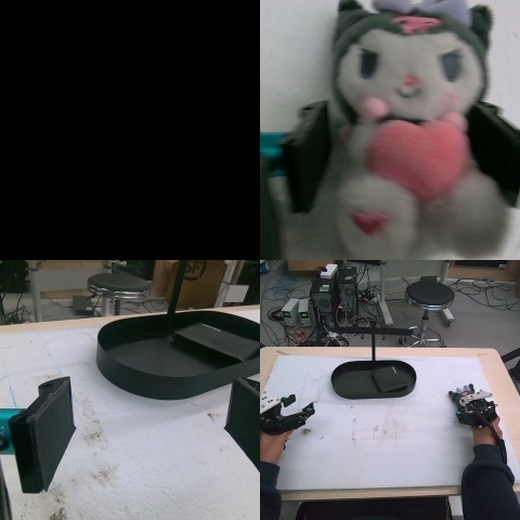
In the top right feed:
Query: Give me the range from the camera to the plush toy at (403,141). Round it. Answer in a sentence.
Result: The plush toy at (403,141) sits about 7 cm away.
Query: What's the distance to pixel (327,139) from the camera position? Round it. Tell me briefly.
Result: Approximately 9 cm.
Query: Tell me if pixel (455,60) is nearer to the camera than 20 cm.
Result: yes
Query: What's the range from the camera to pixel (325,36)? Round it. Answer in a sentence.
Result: It's 13 cm away.
